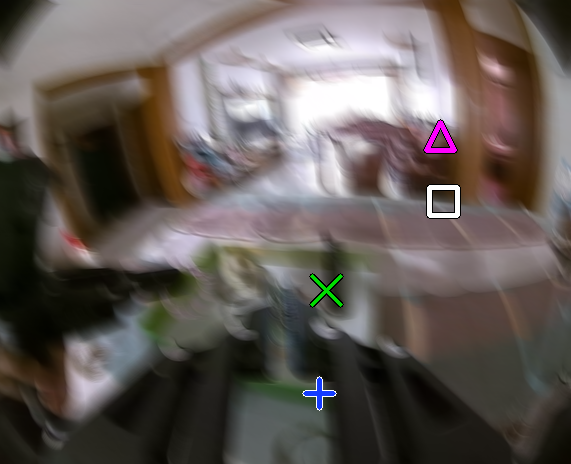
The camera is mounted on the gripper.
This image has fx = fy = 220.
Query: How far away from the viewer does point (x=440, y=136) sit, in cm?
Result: 180 centimeters
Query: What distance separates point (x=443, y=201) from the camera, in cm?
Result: 54 centimeters
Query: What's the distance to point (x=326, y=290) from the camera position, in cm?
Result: 33 centimeters
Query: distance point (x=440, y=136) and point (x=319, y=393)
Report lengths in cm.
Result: 267 centimeters
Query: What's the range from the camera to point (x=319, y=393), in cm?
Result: 15 centimeters
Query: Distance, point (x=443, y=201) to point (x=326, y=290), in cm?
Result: 51 centimeters
